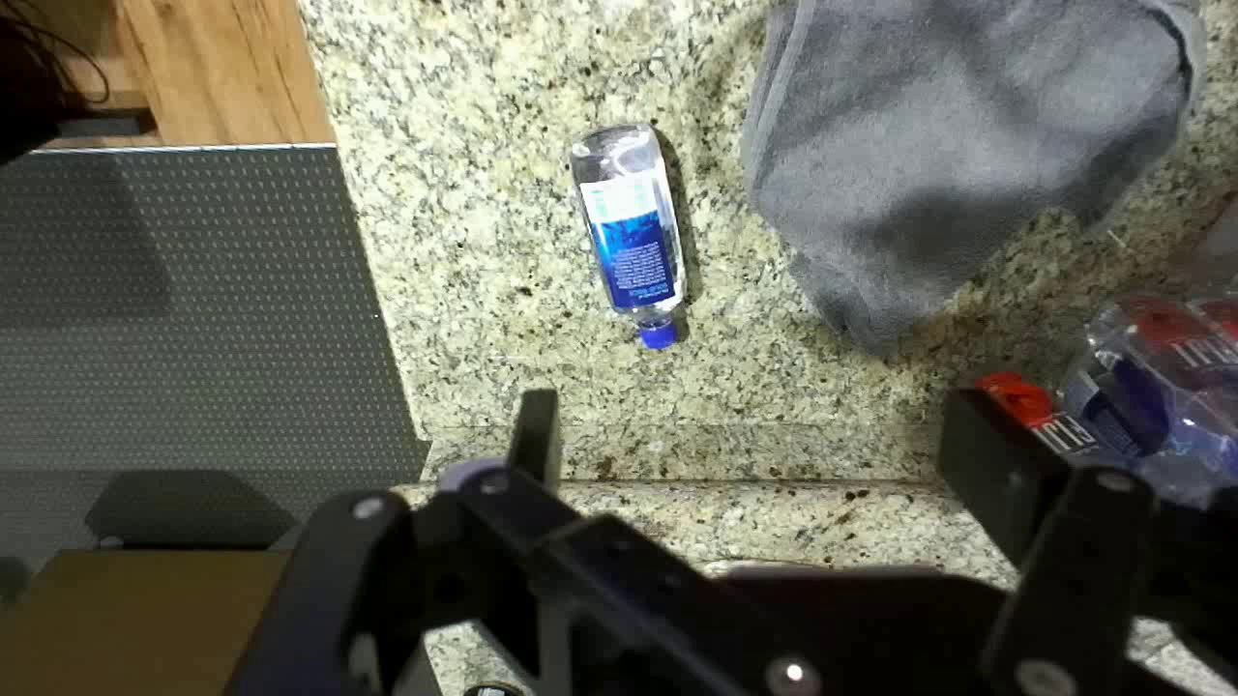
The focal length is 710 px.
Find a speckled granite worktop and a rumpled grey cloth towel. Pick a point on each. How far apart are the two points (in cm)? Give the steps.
Speckled granite worktop: at (483, 241), depth ≈ 58.3 cm
Rumpled grey cloth towel: at (958, 146), depth ≈ 48.5 cm
Difference in the image plane ≈ 34.8 cm
Depth difference = 58.3 − 48.5 = 9.8 cm
Straight-line distance = √(difference in the image plane² + depth difference²) = √(34.8² + 9.8²) = 36.2 cm
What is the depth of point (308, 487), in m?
2.026
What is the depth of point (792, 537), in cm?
61.4
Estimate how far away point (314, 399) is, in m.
1.827
